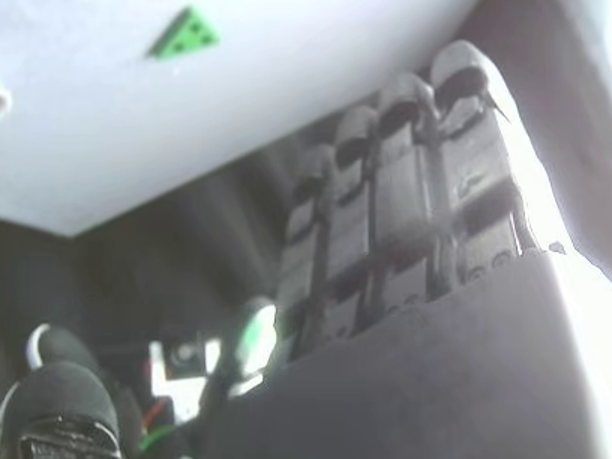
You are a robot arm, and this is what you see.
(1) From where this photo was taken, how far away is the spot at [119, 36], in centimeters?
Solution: 34.5 cm.
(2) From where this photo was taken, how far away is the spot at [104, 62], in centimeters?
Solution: 36.4 cm.
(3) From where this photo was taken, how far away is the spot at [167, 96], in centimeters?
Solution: 45.8 cm.
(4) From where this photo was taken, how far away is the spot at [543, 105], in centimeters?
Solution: 63.9 cm.
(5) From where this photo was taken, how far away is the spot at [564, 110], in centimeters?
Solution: 61.7 cm.
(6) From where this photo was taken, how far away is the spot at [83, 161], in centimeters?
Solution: 49.5 cm.
